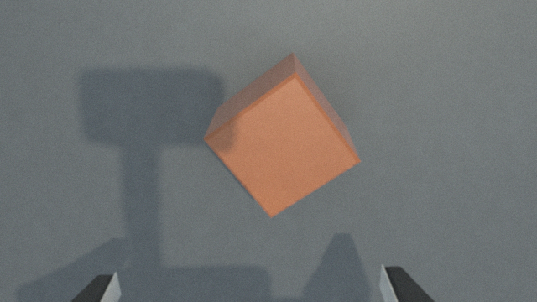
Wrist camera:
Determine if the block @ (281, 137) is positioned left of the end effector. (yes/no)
No

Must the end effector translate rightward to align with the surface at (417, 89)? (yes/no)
Yes

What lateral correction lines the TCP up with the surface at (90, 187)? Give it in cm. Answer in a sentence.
The lateral shift required before the jaws line up with the surface at (90, 187) is 8.2cm left.

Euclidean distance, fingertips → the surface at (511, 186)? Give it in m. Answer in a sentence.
Measured at the fingertips, my distance to the surface at (511, 186) is 0.137m.

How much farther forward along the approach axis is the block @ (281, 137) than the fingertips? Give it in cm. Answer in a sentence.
For the fingertips to be even with the block @ (281, 137), the arm must advance 1.2cm.

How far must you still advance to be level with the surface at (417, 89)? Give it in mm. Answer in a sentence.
The remaining forward travel before the fingers are even with the surface at (417, 89) is 52mm.

